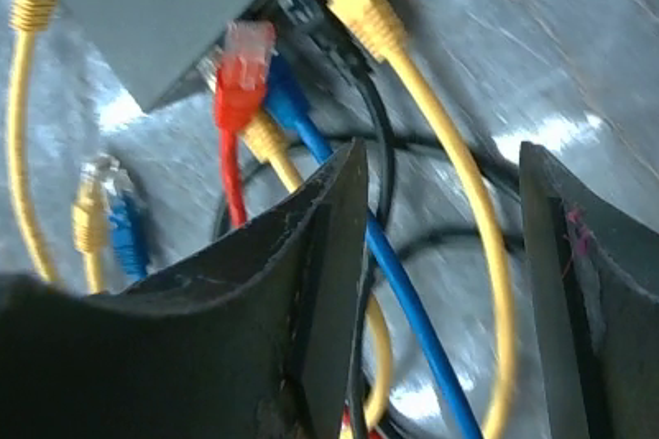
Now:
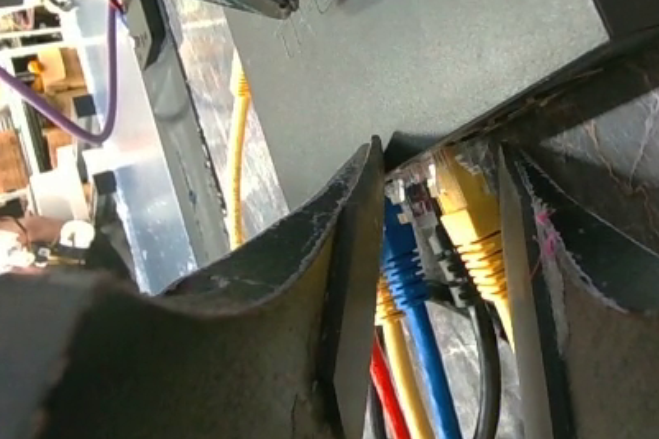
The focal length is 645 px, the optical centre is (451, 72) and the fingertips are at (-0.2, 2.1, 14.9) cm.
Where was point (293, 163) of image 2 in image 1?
[132, 71]
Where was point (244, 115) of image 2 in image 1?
[28, 53]
